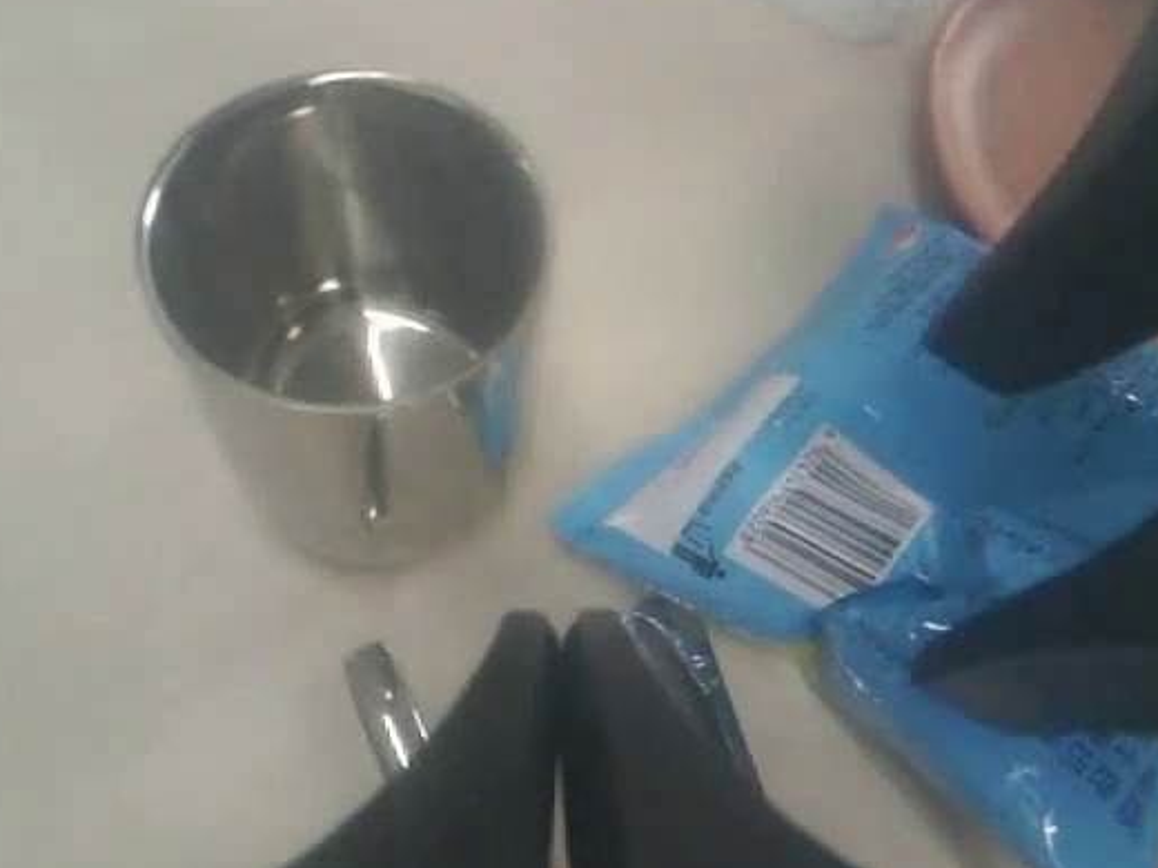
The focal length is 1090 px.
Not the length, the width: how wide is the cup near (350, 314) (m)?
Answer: Around 0.062 m
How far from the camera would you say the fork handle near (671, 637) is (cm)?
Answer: Around 22.8 cm
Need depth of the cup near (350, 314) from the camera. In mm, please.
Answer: Around 237 mm
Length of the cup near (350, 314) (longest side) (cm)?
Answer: Around 9.4 cm
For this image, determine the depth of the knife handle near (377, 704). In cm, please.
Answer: Around 21.8 cm
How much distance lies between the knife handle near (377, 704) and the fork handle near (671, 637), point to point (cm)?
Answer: Around 6.1 cm
